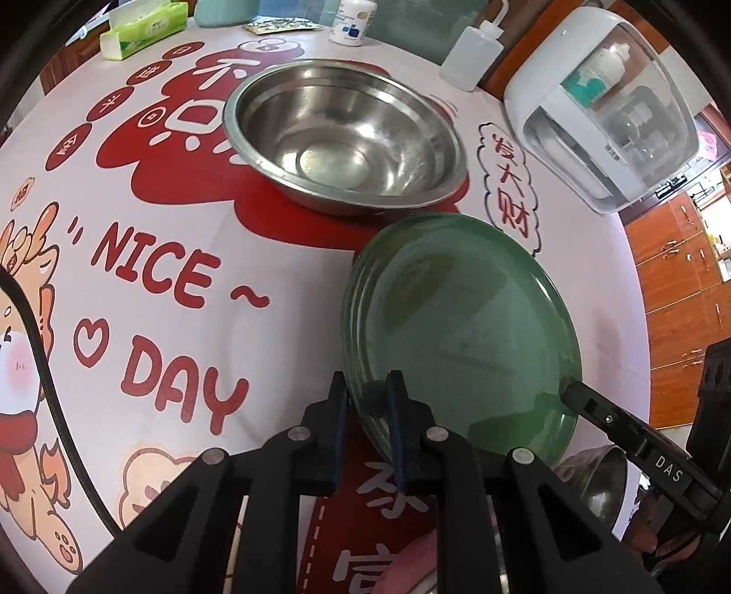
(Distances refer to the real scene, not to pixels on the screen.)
the spot at [228, 307]–the spot at [452, 227] distance: 14.1 cm
closest between the spot at [137, 433] and the spot at [434, 516]: The spot at [137, 433]
the spot at [228, 307] z-depth: 13.4 cm
